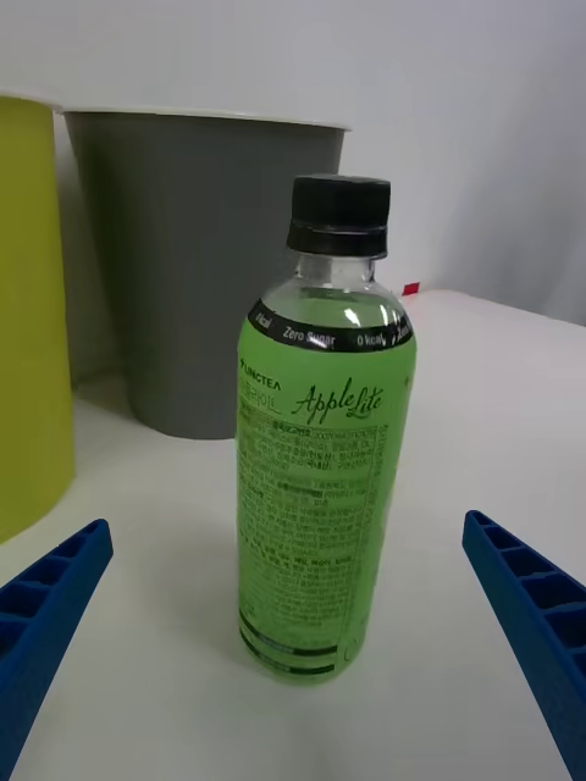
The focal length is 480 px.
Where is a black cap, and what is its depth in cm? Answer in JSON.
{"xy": [322, 212], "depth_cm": 13.8}
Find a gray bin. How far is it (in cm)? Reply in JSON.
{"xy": [182, 234], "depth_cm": 30.4}
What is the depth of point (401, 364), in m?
0.149
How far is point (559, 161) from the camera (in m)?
0.861
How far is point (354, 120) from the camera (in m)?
0.564
